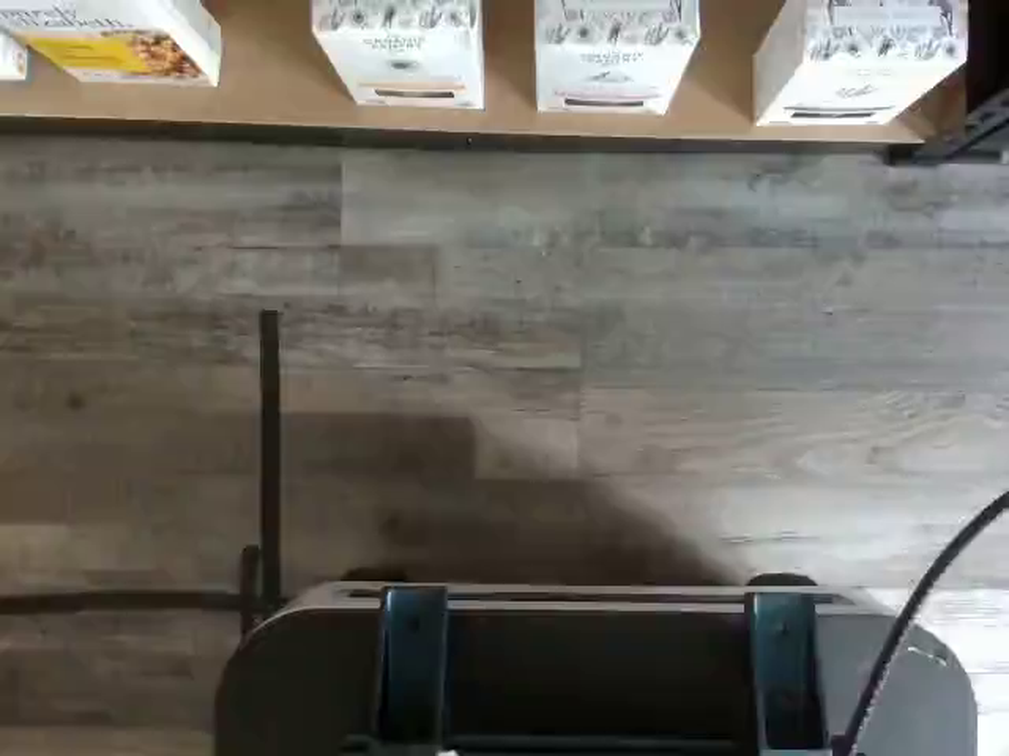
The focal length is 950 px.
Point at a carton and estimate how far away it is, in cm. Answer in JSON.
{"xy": [610, 55], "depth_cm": 72.7}
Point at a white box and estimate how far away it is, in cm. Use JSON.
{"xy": [839, 62], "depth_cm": 70.7}
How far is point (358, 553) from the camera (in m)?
0.966
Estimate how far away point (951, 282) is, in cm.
95.2
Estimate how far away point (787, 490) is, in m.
0.954
